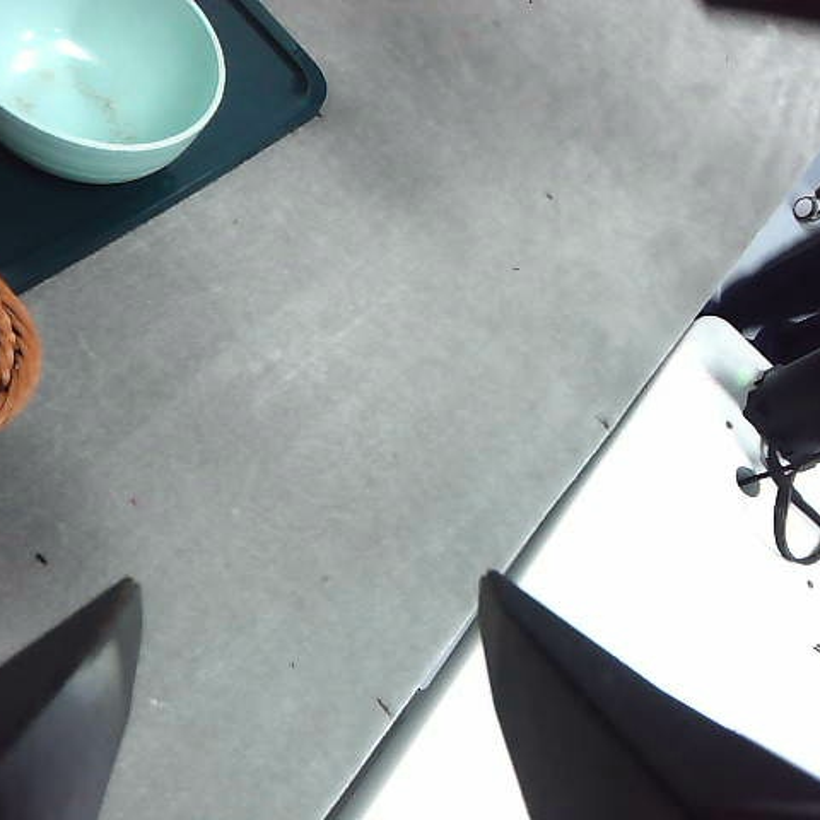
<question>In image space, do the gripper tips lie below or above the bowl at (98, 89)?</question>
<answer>below</answer>
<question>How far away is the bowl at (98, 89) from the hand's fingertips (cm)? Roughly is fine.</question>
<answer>35</answer>
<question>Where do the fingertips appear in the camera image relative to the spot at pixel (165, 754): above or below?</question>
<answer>above</answer>
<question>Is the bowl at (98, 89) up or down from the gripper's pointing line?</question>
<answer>up</answer>
